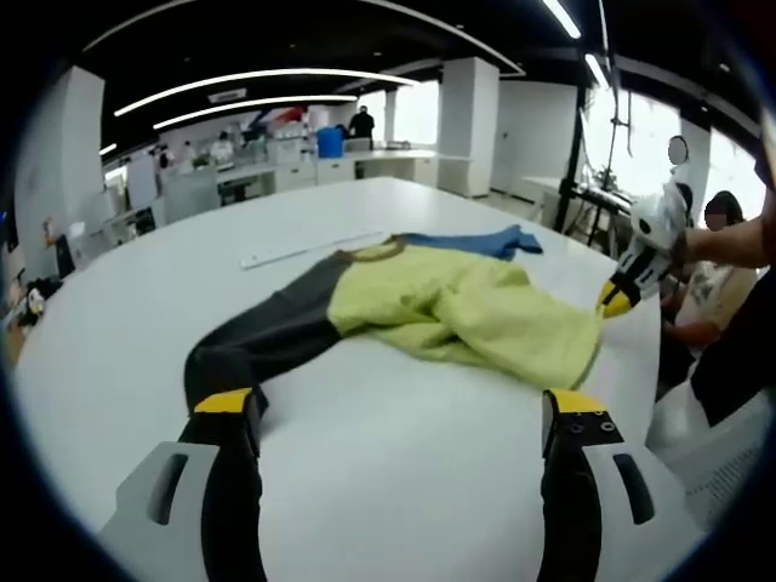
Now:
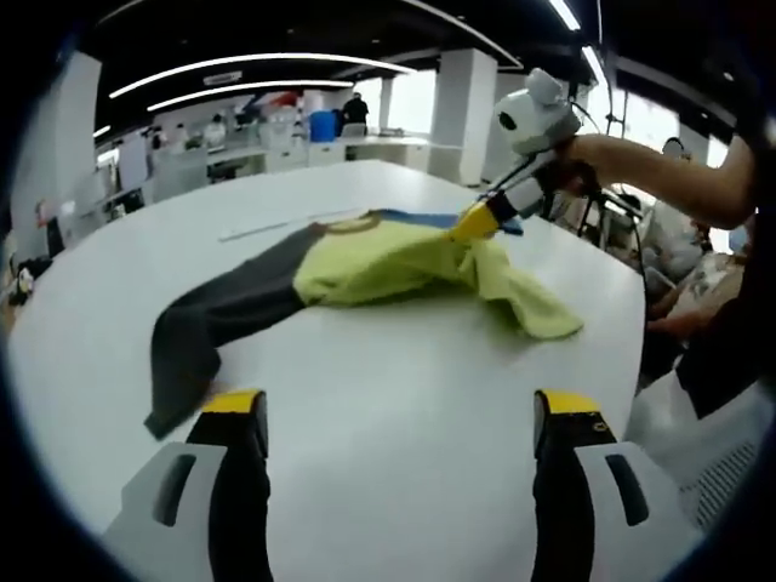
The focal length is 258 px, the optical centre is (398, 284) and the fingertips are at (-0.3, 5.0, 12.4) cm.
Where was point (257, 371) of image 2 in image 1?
[293, 405]
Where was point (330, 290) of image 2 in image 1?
[366, 320]
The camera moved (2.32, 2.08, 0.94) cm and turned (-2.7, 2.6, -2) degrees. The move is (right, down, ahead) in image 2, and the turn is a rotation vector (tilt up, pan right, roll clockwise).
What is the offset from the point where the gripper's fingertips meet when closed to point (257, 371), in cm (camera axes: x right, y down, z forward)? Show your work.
Same point in image 1: (293, 405)
Lens distortion: too large to triangulate
Depth ~ 18.4 cm
Right of the camera ~ -11.8 cm
Down from the camera ~ 7.3 cm
Offset = (right, down, depth) - fingertips = (-11.8, 7.3, 18.4) - (-0.3, 5.0, 12.4) = (-11.5, 2.3, 6.0) cm
Between the fingers? no
